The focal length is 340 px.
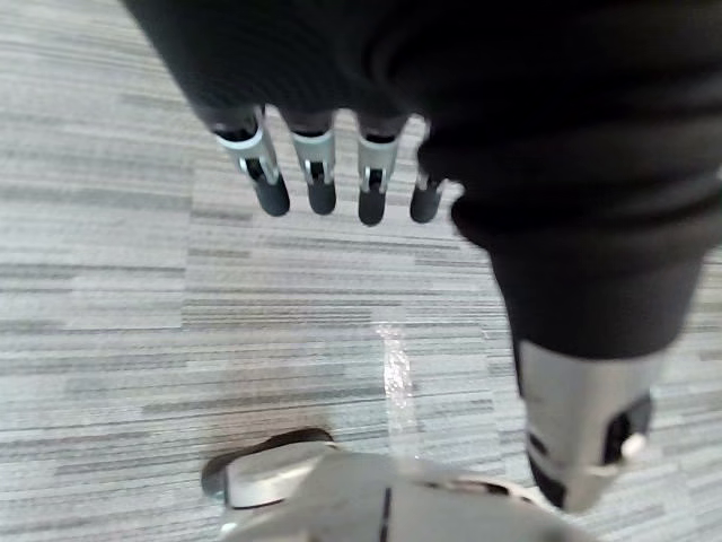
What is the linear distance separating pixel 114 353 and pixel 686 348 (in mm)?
1160

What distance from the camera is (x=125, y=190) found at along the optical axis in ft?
1.770

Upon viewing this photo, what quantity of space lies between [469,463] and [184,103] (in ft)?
2.629

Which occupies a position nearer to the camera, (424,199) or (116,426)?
(424,199)

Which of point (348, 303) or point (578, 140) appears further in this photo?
point (348, 303)

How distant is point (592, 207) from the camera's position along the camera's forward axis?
51 mm

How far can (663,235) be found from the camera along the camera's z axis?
50mm

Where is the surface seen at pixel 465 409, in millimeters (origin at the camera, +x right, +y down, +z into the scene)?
(171, 230, 613)

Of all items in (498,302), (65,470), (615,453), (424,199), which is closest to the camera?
(615,453)

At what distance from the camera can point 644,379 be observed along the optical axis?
0.212ft

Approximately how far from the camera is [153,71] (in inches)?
23.53

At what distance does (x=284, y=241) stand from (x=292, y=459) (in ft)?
1.132

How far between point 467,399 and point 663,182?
628 millimetres

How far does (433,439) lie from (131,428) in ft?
1.516

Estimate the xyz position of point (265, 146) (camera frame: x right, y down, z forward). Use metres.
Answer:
(-0.044, -0.057, 0.145)

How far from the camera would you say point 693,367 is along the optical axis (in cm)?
79.6

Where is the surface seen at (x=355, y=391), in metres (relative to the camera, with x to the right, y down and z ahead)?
(-0.024, 0.183, 0.568)

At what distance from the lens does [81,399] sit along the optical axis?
47.4 cm

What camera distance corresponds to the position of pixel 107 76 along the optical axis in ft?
1.883

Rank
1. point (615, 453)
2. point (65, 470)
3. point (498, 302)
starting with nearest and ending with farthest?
point (615, 453) < point (65, 470) < point (498, 302)

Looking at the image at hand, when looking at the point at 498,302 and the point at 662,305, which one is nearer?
the point at 662,305

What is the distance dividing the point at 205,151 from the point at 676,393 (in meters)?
1.100

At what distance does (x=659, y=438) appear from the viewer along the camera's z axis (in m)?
0.732
